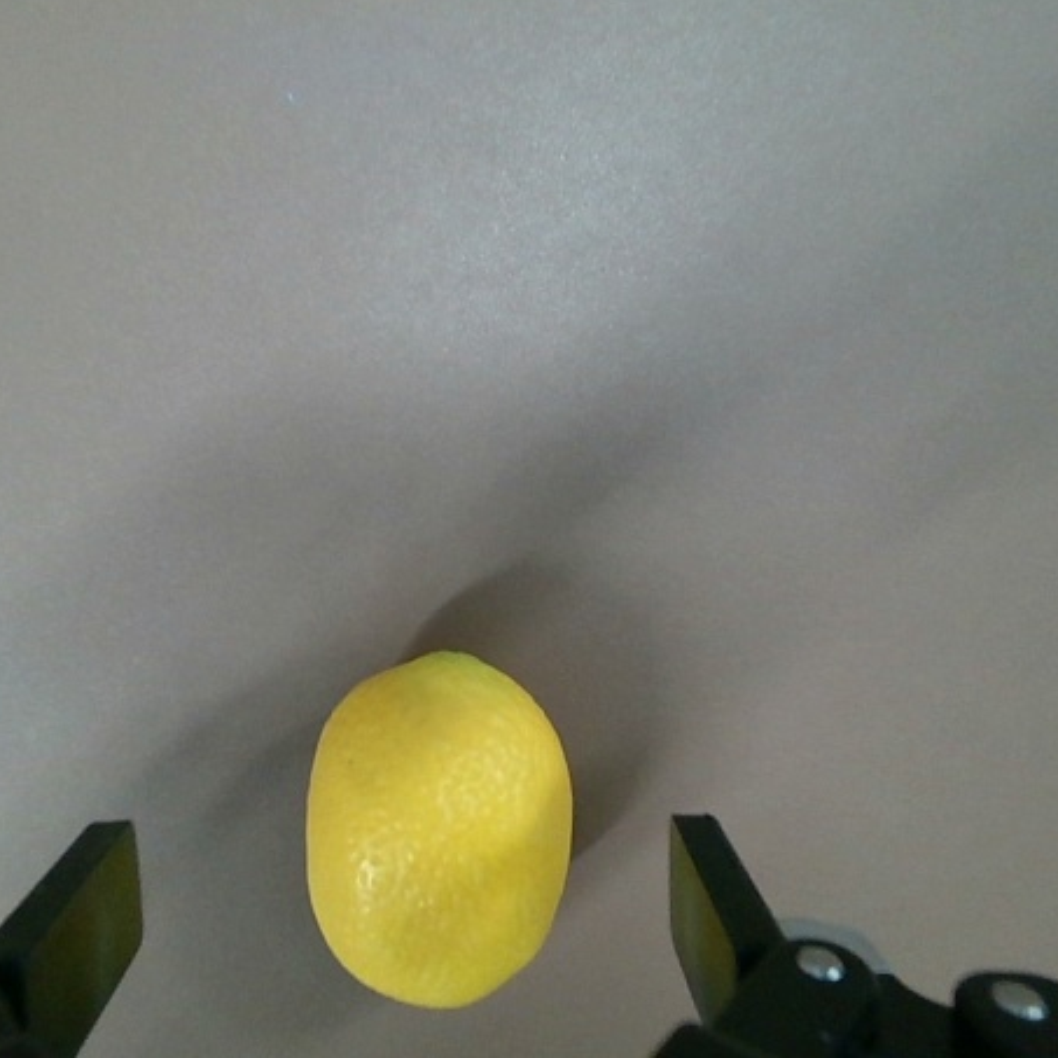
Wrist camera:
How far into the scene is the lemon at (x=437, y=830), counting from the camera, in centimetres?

Approximately 19.1 cm.

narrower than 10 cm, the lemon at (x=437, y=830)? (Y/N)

Y.

